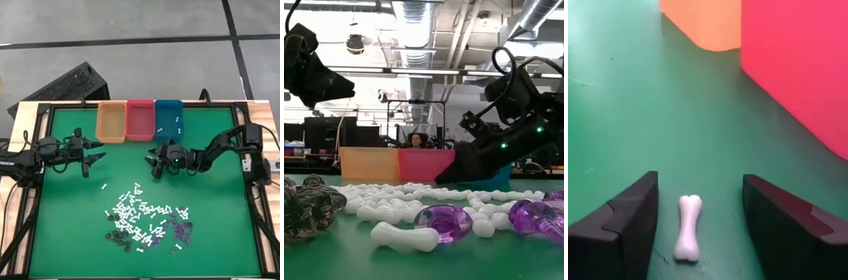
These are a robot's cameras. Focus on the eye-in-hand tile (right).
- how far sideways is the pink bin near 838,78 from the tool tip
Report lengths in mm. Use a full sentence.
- The lateral move that lines the hand up with the pink bin near 838,78 is 55 millimetres right.
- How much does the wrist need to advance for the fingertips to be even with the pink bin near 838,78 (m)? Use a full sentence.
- The fingertips would come level with the pink bin near 838,78 after a forward move of 0.009 metres.
